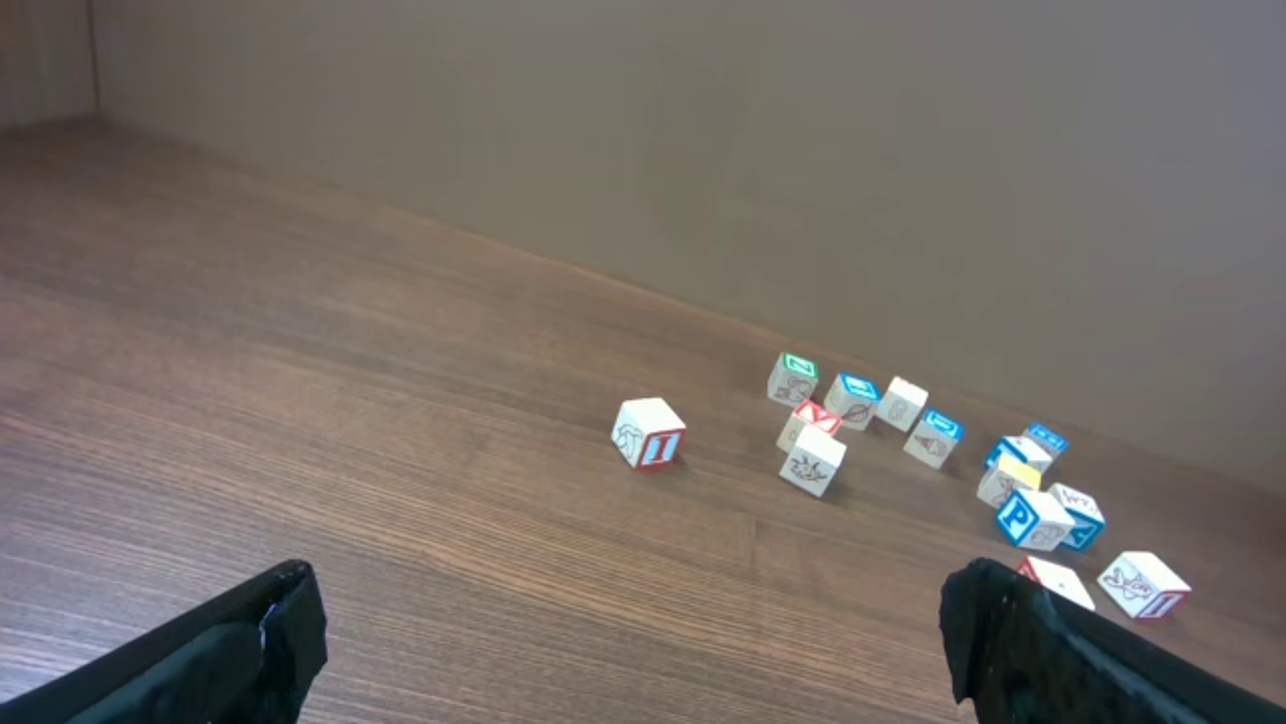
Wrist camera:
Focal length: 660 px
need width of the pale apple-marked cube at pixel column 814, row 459 roughly 3.0 centimeters
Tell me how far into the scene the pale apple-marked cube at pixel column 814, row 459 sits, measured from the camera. roughly 41.5 centimeters
